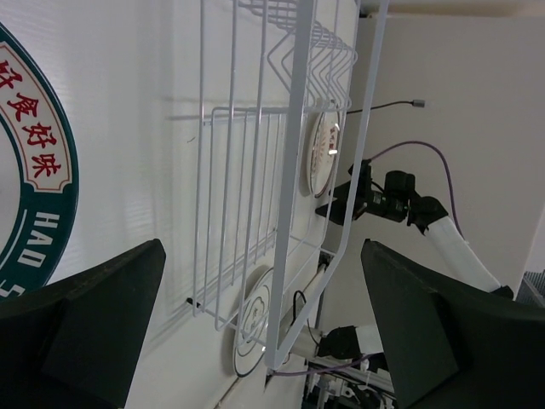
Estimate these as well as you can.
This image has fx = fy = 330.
The lateral shift required before the jaws line up with the plate at [38, 161] is 11.6 cm left.
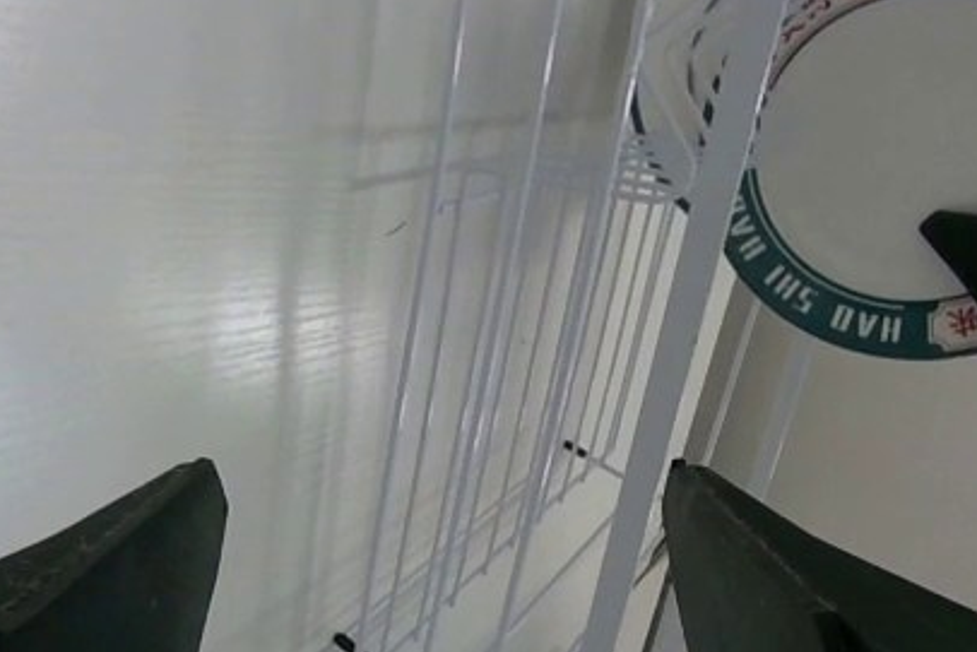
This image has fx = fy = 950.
The lateral shift required before the jaws line up with the plate at [966, 68] is 21.1 cm right.
